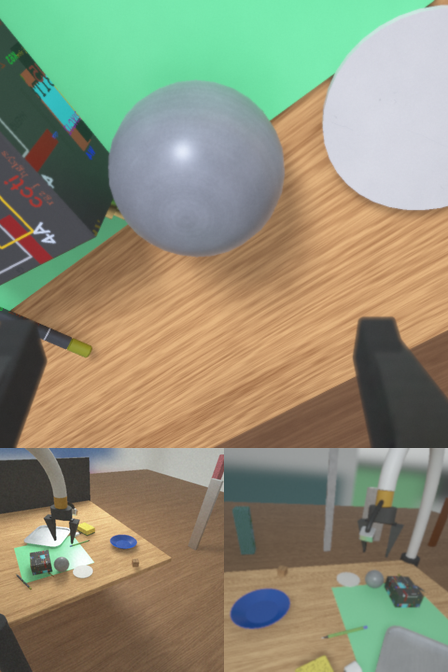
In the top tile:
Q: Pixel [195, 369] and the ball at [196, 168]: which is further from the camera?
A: pixel [195, 369]
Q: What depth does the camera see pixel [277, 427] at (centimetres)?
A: 140.2
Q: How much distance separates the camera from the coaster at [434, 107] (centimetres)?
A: 22.6
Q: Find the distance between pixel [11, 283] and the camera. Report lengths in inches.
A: 12.1
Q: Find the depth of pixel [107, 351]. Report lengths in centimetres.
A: 33.4
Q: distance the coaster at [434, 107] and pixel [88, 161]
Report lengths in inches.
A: 5.6
